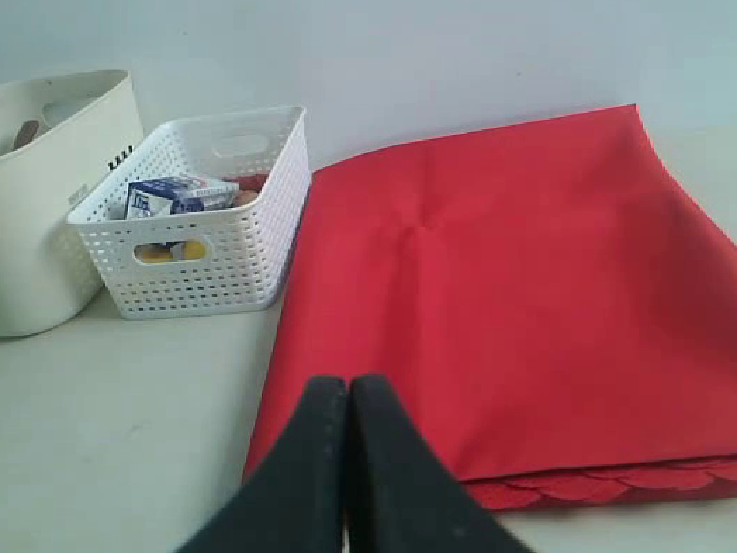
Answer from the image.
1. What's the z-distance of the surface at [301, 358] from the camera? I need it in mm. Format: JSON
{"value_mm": 432}
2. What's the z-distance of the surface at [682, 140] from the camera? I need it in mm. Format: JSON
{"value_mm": 636}
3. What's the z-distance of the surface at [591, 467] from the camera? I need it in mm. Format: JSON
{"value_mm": 338}
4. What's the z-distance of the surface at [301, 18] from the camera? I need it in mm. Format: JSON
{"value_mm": 611}
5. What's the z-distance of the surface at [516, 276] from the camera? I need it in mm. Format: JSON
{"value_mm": 479}
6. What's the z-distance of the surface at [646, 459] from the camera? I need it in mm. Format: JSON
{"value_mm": 332}
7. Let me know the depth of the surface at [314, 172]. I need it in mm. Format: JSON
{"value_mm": 659}
